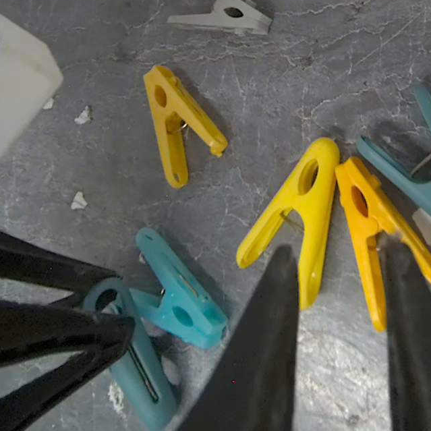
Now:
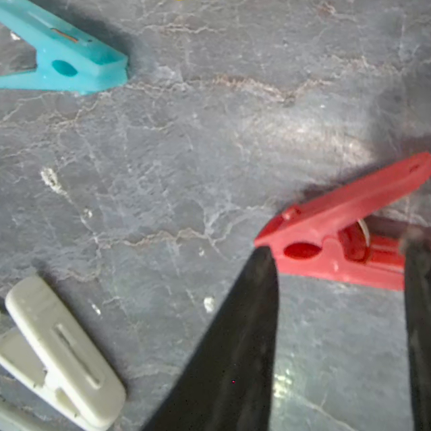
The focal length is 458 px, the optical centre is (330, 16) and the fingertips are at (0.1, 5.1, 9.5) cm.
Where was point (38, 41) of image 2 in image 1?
[169, 284]
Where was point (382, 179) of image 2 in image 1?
out of view
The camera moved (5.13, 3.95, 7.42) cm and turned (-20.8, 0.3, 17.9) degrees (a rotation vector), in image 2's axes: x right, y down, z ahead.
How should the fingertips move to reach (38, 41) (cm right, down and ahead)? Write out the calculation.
In image 1: (169, 284)
Lens distortion: small
With the camera's turn undone = (169, 284) rotated by (20.8, -0.3, -17.9) degrees = (243, 125)
Shift in x = 243 - 38 = 205 px
Pixels from centre = 243 - 330 = -87 px
Depth = (focal length · move right - pixels from centre · move ahead) / shift = (458 · 5.13 - (-87) · 7.42) / 205 = (2349.54 - (-645.54)) / 205 = 2995.08 / 205 = 14.6 cm
Right of the camera = (x - centre x) · depth / focal length = (38 - 330) · 14.6 / 458 = -9.3 cm
Down from the camera = (y - centre y) · depth / focal length = (41 - 16) · 14.6 / 458 = 0.8 cm
From the fingertips = (right, down, depth) - fingertips = (-9.3, 0.8, 14.6) - (0.1, 5.1, 9.5) = (-9.4, -4.3, 5.1) cm
Between the fingers? no
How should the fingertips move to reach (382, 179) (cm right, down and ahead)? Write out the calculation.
In image 1: out of view, so can't triangulate
Depth by eye ≈ 11.6 cm
Right of the camera ≈ 1.3 cm
Down from the camera ≈ 3.9 cm
From the fingertips = (right, down, depth) - fingertips = (1.3, 3.9, 11.6) - (0.1, 5.1, 9.5) = (1.2, -1.2, 2.1) cm
Between the fingers? no
